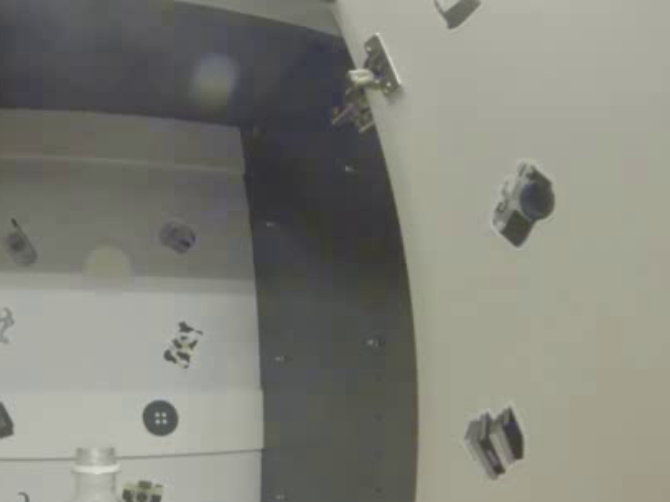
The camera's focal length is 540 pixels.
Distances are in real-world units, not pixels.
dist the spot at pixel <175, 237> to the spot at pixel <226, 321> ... 0.13 metres
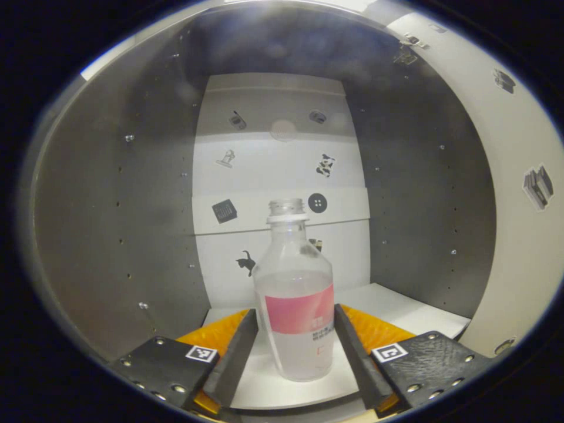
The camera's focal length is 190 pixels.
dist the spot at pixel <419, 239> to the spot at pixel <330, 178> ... 0.23 metres
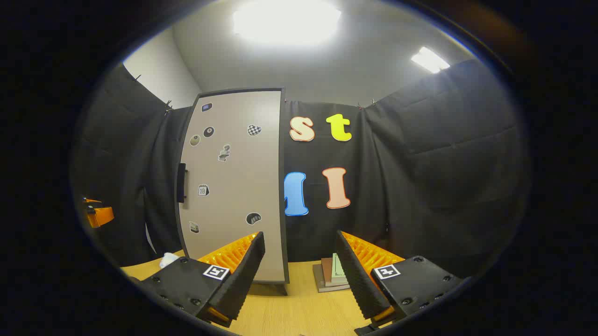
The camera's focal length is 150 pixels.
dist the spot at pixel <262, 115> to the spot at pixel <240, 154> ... 0.17 metres
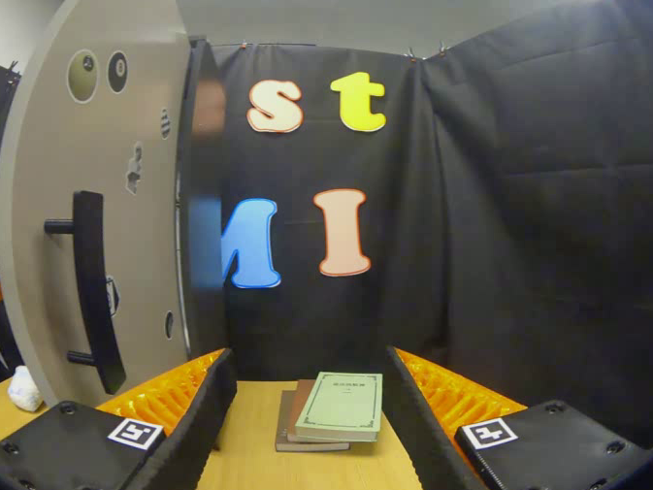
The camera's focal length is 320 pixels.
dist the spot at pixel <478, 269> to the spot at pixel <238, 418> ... 0.72 metres
